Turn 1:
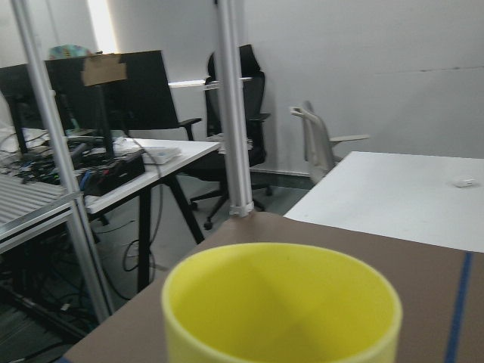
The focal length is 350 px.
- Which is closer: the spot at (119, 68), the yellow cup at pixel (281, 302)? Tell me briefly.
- That would be the yellow cup at pixel (281, 302).
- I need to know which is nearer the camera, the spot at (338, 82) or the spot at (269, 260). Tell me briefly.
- The nearer one is the spot at (269, 260).
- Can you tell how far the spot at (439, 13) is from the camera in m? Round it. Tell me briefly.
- Around 1.98 metres.
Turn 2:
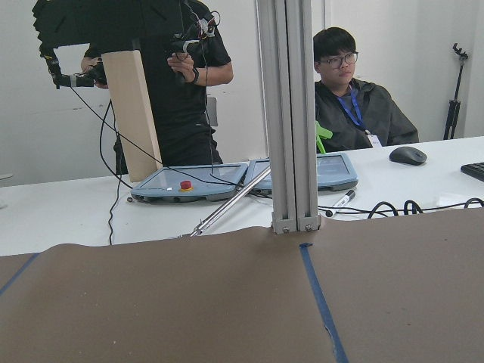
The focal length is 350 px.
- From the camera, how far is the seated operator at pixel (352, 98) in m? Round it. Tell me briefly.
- 1.61 metres, roughly.
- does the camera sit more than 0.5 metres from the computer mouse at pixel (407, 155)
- Yes.
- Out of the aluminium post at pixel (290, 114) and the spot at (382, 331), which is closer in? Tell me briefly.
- The nearer one is the spot at (382, 331).
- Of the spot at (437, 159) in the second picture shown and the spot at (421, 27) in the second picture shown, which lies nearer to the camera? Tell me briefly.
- The spot at (437, 159) in the second picture shown is the nearer one.
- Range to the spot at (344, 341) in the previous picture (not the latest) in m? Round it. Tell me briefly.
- Close to 0.12 metres.
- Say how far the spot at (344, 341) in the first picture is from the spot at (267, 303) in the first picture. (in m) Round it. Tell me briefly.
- Around 0.03 metres.
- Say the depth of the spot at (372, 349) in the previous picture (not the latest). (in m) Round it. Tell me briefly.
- Estimated at 0.10 metres.
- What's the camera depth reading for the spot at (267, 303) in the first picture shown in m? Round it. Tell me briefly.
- That's 0.15 metres.
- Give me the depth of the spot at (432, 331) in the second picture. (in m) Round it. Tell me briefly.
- 0.32 metres.
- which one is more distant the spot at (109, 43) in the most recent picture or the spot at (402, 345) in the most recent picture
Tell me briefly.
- The more distant is the spot at (109, 43) in the most recent picture.
